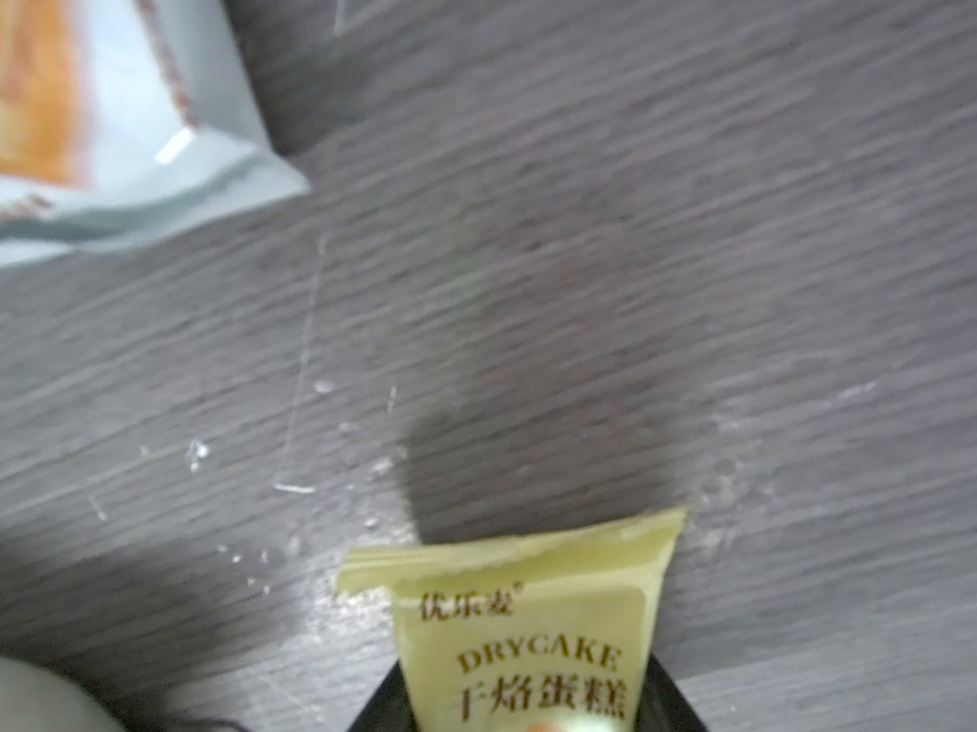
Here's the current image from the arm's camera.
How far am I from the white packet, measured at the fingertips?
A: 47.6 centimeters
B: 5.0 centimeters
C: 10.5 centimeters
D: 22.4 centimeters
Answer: C
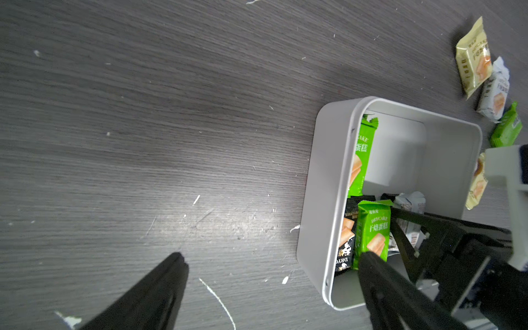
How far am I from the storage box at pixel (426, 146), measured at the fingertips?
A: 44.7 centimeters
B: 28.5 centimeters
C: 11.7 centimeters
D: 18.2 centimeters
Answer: B
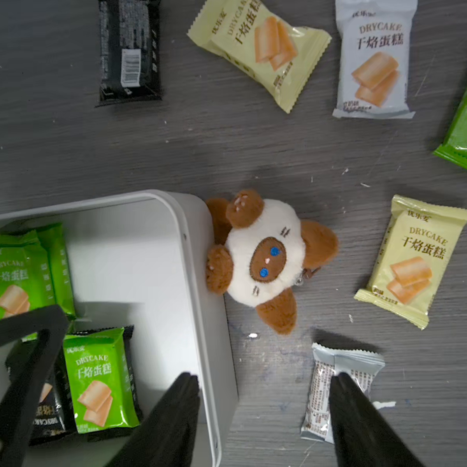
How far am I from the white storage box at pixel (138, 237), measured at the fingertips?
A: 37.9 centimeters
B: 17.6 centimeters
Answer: B
